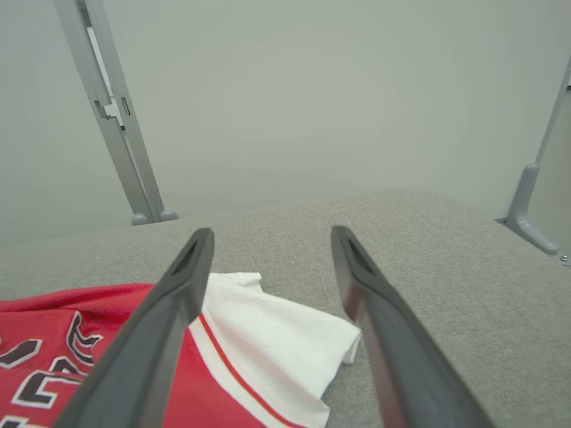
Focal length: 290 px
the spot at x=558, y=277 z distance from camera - 263 mm
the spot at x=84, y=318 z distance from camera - 214 mm
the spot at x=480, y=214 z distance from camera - 377 mm
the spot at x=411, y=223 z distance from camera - 350 mm
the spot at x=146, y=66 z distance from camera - 536 mm
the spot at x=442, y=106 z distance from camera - 675 mm
